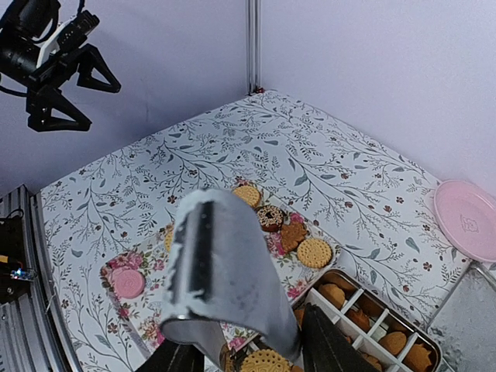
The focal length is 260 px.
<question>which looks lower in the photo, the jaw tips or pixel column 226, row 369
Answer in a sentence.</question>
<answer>In the photo, pixel column 226, row 369 appears lower than the jaw tips.</answer>
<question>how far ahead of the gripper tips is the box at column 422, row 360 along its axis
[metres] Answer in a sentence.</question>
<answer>Only counting the approach direction, the box at column 422, row 360 is forward of the fingertip plane by 0.038m.</answer>
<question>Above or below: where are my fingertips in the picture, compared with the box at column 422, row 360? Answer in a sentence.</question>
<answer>The fingertips appear above the box at column 422, row 360 in the picture.</answer>
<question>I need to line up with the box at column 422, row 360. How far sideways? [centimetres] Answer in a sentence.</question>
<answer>The TCP must translate sideways to align with the box at column 422, row 360, by 19.1cm right.</answer>
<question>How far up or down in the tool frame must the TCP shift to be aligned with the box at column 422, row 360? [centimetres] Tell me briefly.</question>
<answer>The gripper should go 17.6cm down.</answer>
